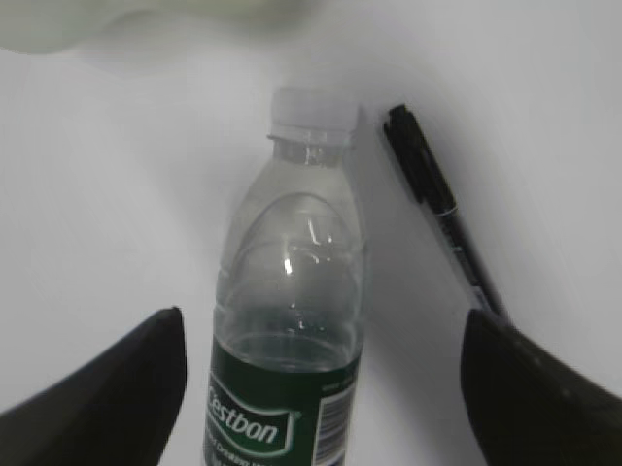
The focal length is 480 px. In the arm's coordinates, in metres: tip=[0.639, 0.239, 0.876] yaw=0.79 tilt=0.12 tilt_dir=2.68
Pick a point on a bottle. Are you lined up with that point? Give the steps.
Bottle: pixel (291, 290)
Going straight down, the gripper lands at: (325, 279)
Offset right in the picture ≈ -0.012 m
Offset up in the picture ≈ -0.003 m
Picture right, in the arm's axes = (cos(yaw), sin(yaw)) = (cos(0.79), sin(0.79)) = (0.704, 0.710)
Picture up, in the arm's axes = (-sin(yaw), cos(yaw)) = (-0.710, 0.704)
Move = offset right × picture right + offset up × picture up = -0.012 × (0.704, 0.710) + (-0.003) × (-0.710, 0.704) = (-0.006, -0.011) m
New position = tip + move = (0.639, 0.239) + (-0.006, -0.011) = (0.633, 0.228) m
Length of the move = √((-0.006)² + (-0.011)²) = 0.013 m
Lined up (within 0.02 m)? 0.013 < 0.02, so yes
